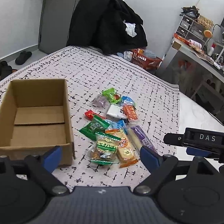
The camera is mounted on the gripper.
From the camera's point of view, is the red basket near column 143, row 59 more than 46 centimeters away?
Yes.
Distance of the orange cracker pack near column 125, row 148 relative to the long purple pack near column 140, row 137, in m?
0.059 meters.
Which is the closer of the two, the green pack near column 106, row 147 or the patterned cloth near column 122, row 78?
The green pack.
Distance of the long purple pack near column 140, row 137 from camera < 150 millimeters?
No.
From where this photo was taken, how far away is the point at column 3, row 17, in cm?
80.6 centimeters.
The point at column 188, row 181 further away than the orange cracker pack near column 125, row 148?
No.
